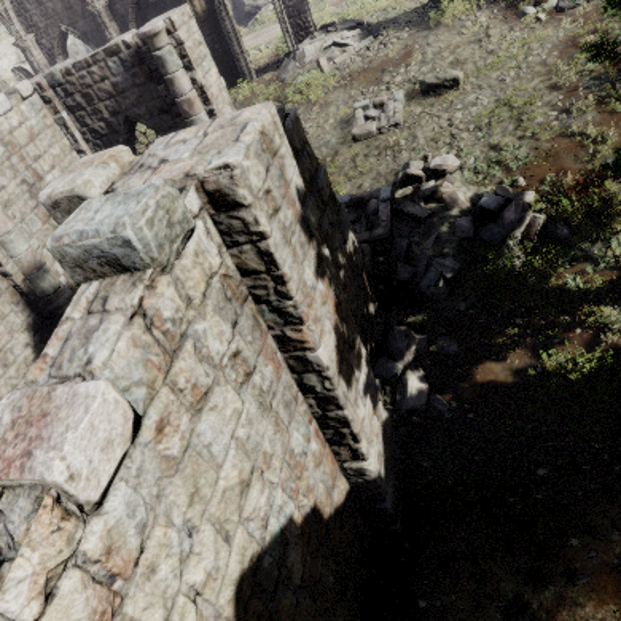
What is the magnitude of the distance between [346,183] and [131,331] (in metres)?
10.8

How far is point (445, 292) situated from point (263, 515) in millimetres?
6210

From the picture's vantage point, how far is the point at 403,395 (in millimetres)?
8411

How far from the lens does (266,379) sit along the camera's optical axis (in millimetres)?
4689

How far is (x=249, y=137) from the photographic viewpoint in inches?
159

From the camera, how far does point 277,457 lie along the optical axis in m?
4.72

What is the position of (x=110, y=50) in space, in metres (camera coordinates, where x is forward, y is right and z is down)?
(13.39, -5.50, -7.12)

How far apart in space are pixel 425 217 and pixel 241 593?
7946mm

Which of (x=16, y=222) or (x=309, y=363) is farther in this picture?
(x=16, y=222)

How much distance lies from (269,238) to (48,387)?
2070 millimetres

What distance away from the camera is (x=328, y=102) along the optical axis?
623 inches

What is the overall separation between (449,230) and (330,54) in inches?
407

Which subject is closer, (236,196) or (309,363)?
(236,196)

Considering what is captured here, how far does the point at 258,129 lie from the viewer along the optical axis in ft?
13.8

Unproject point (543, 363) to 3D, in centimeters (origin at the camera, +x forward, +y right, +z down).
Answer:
(823, 353, 82)

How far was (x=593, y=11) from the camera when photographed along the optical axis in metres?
13.2

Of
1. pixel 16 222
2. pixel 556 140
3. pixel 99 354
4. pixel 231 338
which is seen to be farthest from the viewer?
pixel 16 222

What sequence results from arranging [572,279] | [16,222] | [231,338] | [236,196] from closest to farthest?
[236,196], [231,338], [572,279], [16,222]

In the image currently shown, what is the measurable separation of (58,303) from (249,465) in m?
11.3

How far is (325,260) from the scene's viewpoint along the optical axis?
5561mm

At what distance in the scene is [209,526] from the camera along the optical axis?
3.51 metres

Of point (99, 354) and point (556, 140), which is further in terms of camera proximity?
point (556, 140)

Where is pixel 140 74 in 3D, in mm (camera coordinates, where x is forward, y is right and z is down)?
(13746, -4768, -6599)
